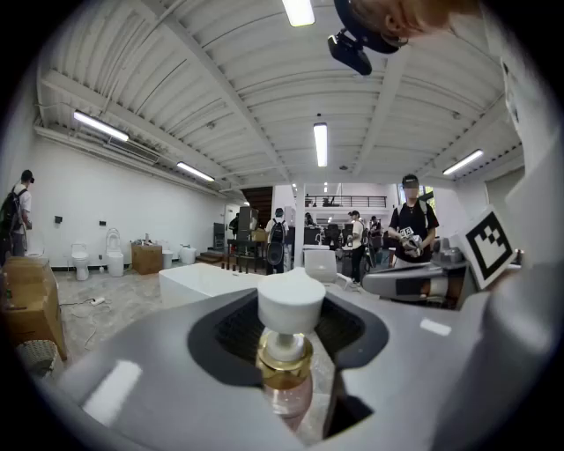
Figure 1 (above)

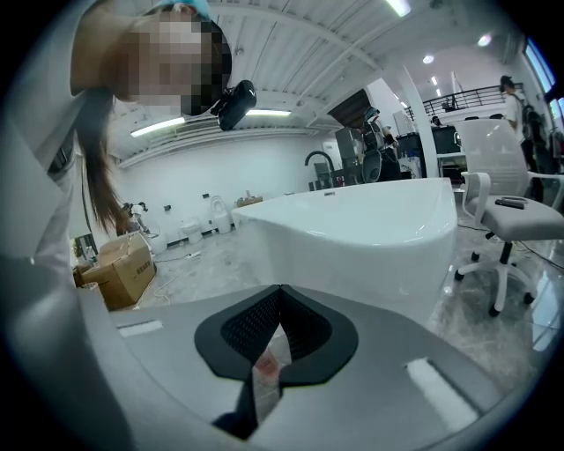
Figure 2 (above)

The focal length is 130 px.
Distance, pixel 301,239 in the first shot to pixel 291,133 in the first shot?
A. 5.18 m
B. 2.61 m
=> B.
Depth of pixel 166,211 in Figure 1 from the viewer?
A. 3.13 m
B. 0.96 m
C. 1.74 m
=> A.
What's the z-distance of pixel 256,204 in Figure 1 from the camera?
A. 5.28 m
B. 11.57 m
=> A.
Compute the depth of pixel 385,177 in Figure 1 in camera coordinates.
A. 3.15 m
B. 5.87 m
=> A.
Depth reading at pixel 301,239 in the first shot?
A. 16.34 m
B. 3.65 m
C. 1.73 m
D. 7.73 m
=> B.
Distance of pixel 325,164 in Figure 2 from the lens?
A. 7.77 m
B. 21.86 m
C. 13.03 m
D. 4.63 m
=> D.
